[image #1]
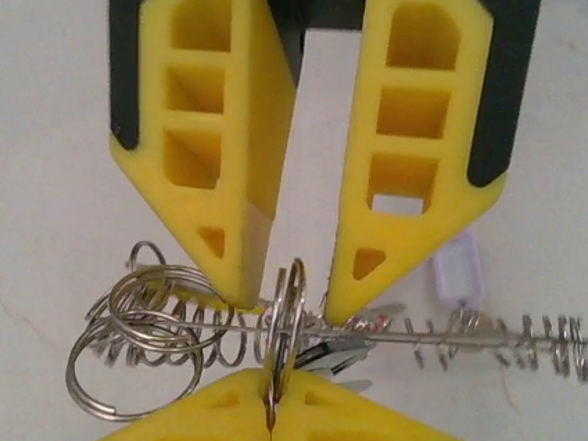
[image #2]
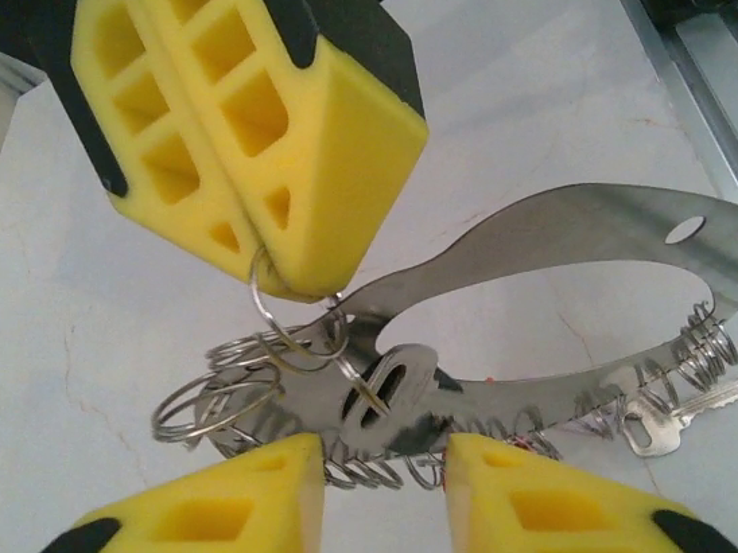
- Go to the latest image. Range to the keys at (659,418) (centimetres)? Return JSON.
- {"answer_cm": 22.6}
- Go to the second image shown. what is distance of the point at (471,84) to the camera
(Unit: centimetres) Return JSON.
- {"answer_cm": 34.8}
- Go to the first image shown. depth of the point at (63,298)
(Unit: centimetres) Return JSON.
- {"answer_cm": 34.0}
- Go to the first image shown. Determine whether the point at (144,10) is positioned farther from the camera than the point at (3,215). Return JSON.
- {"answer": false}
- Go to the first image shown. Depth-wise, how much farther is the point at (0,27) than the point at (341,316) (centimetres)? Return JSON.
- {"answer_cm": 32.4}
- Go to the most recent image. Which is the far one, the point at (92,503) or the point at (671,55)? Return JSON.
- {"answer": "point at (92,503)"}
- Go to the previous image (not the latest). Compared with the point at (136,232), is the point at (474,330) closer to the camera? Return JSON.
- {"answer": true}
